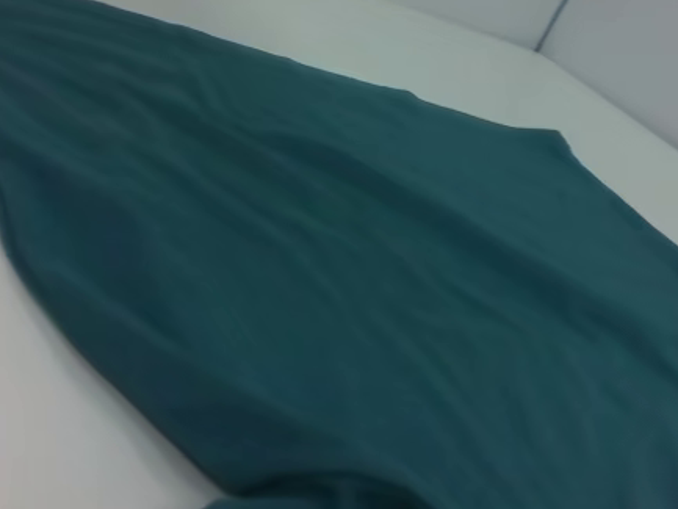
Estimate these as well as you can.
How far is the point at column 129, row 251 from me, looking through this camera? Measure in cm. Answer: roughly 35.7 cm
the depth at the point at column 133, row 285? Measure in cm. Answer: roughly 33.8 cm
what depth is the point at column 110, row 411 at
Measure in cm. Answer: roughly 28.2 cm
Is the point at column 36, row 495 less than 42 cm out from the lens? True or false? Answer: true
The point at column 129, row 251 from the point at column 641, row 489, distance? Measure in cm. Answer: roughly 21.7 cm
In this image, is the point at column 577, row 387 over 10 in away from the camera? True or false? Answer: true
